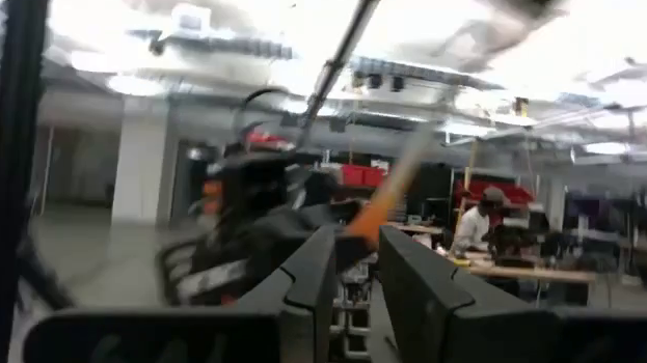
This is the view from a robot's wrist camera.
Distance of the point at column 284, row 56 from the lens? About 393.4 cm
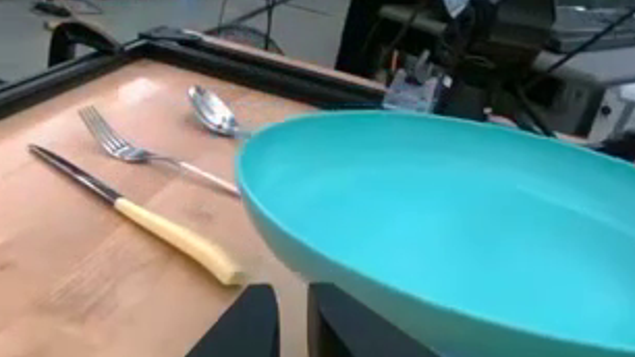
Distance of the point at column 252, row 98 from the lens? About 76.8 cm
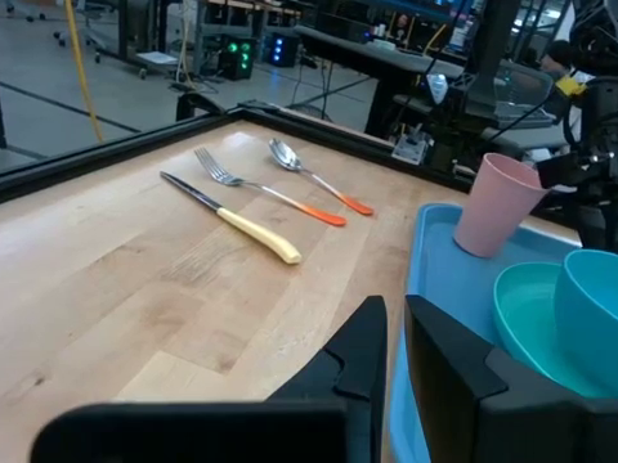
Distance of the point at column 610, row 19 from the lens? About 42.7 cm
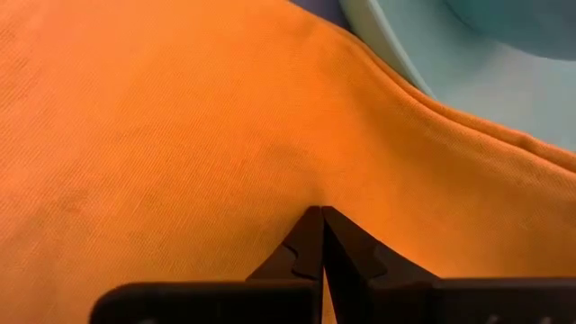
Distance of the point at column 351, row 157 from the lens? About 11.6 cm
